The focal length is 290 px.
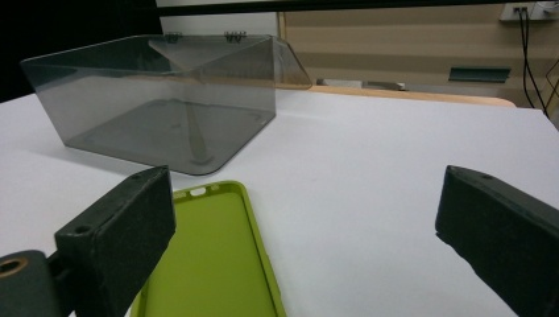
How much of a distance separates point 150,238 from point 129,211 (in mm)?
12

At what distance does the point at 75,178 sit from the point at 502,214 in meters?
0.33

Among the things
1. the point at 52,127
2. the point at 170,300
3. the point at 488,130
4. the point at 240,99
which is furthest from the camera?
the point at 52,127

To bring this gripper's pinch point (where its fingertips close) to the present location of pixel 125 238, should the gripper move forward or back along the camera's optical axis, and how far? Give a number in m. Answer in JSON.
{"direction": "back", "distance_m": 0.047}

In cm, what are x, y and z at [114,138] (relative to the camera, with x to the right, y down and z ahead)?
(-16.7, -2.1, 28.9)

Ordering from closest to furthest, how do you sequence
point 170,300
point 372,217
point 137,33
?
point 170,300
point 372,217
point 137,33

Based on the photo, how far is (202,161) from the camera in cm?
26.0

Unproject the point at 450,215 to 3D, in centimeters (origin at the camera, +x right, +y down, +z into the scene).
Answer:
(5.2, 1.7, 8.6)

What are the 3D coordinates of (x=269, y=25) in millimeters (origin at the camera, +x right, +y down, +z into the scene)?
(-46, -667, 1439)

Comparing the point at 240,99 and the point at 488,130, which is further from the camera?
the point at 488,130

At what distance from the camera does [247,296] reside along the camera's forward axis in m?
0.16

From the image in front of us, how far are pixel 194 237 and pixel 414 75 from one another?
139.9 cm

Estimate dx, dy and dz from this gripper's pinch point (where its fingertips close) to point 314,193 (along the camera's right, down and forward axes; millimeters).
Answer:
(20, 22, 123)

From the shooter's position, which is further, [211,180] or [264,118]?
[264,118]

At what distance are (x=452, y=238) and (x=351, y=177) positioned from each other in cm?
16.6

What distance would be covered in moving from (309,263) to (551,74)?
4.812 ft

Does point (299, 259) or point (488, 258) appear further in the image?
point (299, 259)

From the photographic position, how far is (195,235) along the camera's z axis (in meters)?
0.20

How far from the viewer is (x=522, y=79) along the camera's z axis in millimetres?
1173

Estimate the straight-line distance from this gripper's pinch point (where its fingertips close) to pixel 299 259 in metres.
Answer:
0.09

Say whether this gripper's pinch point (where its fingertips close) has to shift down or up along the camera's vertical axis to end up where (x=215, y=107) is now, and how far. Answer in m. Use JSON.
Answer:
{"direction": "up", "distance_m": 0.051}

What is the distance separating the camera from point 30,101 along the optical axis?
513 mm

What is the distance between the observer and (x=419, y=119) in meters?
0.34

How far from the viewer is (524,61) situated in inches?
44.68

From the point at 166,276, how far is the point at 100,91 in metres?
0.18

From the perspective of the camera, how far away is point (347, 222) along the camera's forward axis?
20.4 cm

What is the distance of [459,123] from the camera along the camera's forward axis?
0.33 metres
